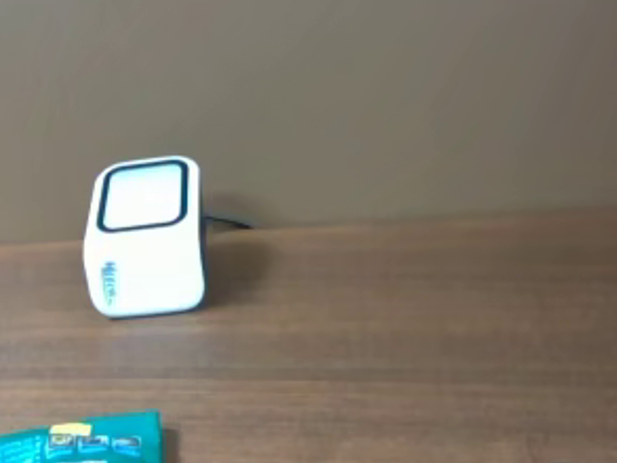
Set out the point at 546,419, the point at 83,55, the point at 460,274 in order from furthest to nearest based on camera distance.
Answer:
the point at 83,55, the point at 460,274, the point at 546,419

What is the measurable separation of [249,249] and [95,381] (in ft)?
0.673

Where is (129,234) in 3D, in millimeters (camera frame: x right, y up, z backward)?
(-134, -2, -499)

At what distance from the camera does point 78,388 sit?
0.432m

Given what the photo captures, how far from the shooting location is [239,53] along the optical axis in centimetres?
57.4

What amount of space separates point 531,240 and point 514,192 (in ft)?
0.197

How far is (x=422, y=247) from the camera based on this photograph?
577 mm

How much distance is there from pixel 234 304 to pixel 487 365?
18.8cm

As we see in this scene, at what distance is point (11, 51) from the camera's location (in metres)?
0.581

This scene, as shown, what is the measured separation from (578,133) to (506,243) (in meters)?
0.108

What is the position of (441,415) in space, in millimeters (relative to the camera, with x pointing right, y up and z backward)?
(71, -101, -387)

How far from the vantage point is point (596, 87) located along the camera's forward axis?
0.574 m

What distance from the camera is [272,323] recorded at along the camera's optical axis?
489 mm

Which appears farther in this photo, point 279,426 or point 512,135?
point 512,135

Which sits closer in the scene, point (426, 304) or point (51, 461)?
point (51, 461)

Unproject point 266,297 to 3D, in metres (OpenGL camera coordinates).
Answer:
(-0.033, -0.051, -0.521)

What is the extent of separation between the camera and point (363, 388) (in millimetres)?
413

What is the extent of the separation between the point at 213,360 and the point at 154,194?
0.501ft

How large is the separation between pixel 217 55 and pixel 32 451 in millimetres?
361

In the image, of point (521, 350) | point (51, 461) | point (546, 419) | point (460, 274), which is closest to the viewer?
point (51, 461)

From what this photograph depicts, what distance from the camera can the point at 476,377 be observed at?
415mm

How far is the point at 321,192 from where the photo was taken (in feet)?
2.053

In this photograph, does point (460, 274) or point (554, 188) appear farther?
point (554, 188)
